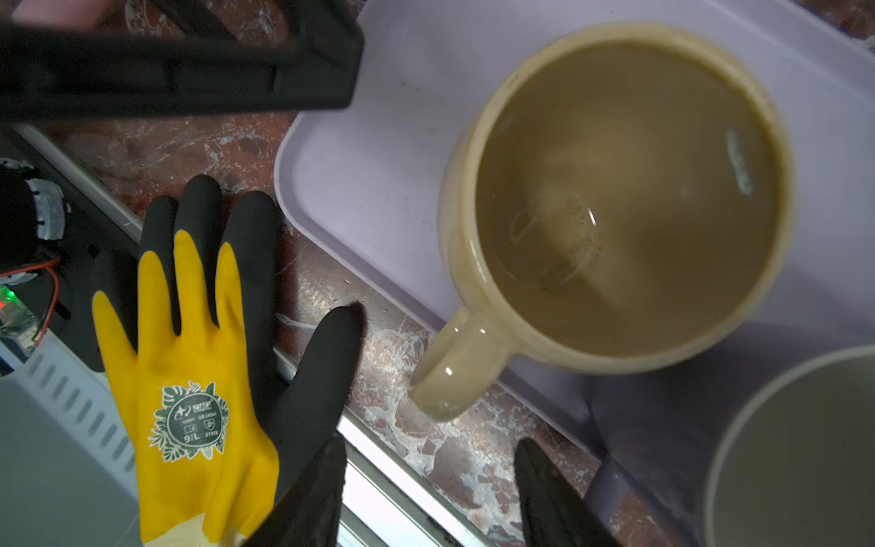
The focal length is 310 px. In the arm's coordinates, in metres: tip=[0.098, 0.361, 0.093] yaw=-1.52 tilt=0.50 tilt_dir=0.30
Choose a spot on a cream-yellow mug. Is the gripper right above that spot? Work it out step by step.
Cream-yellow mug: at (584, 192)
Spot straight below the gripper: (441, 370)
Error right in the image ≈ 0.074 m
Error up in the image ≈ 0.089 m
Image right, in the arm's axes = (cos(yaw), sin(yaw)) = (cos(-1.52), sin(-1.52)) = (0.051, -0.999)
Image up, in the arm's axes = (-sin(yaw), cos(yaw)) = (0.999, 0.051)
Move = error right · image right + error up · image up = 0.074 · (0.051, -0.999) + 0.089 · (0.999, 0.051) = (0.093, -0.069) m
Goal = tip + move = (0.098, 0.361) + (0.093, -0.069) = (0.191, 0.292) m
Distance to move = √(0.093² + (-0.069)²) = 0.116 m
Lined up (within 0.02 m)? 0.116 ≥ 0.02, so no
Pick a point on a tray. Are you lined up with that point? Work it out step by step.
Tray: at (362, 158)
Spot straight below the gripper: (441, 370)
Error right in the image ≈ -0.044 m
Error up in the image ≈ 0.114 m
Image right, in the arm's axes = (cos(yaw), sin(yaw)) = (cos(-1.52), sin(-1.52)) = (0.051, -0.999)
Image up, in the arm's axes = (-sin(yaw), cos(yaw)) = (0.999, 0.051)
Move = error right · image right + error up · image up = -0.044 · (0.051, -0.999) + 0.114 · (0.999, 0.051) = (0.112, 0.050) m
Goal = tip + move = (0.098, 0.361) + (0.112, 0.050) = (0.210, 0.411) m
Distance to move = √(0.112² + 0.050²) = 0.123 m
Lined up (within 0.02 m)? 0.123 ≥ 0.02, so no
